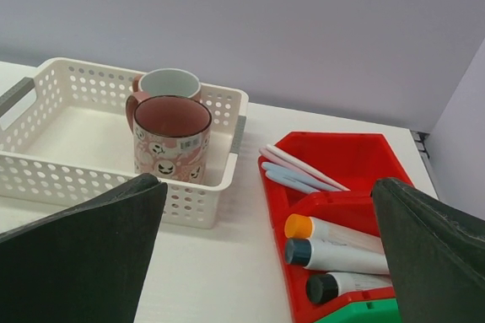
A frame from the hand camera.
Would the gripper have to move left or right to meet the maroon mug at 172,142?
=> Left.
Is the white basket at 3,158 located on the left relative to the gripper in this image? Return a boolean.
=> True
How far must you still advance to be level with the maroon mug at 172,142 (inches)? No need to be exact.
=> 6 inches.
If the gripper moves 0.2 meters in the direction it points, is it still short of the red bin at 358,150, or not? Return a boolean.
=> True
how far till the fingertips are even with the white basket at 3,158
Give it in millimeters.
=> 145 millimeters.
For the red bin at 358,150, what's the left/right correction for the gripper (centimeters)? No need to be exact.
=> 13 centimeters right.
